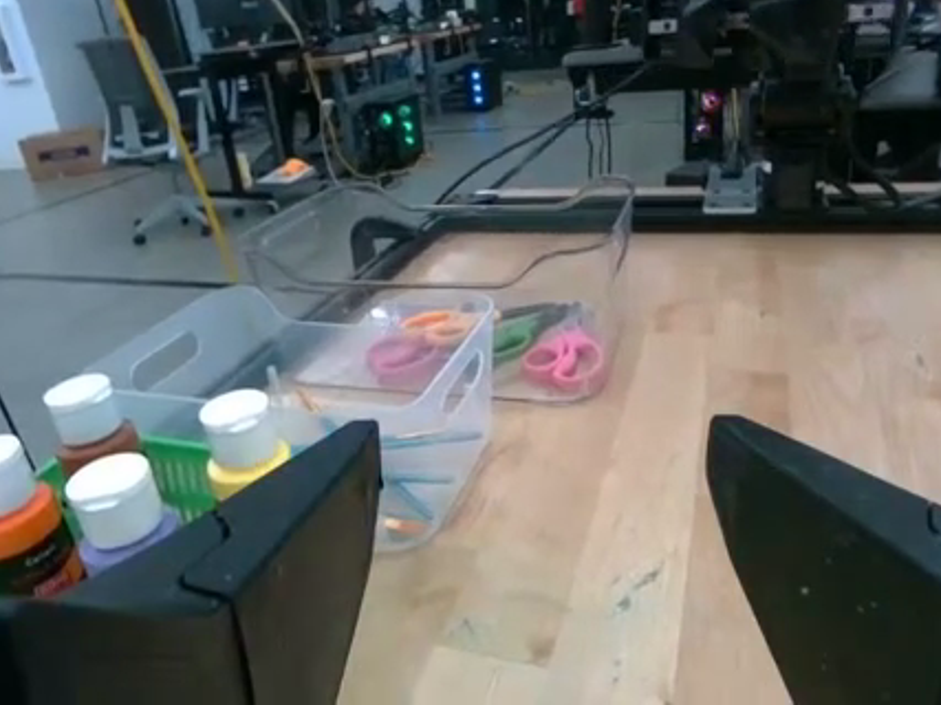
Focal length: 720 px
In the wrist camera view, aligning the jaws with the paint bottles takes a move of 5.4 inches left and 3.2 inches down.
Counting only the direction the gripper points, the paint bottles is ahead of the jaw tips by 4.2 inches.
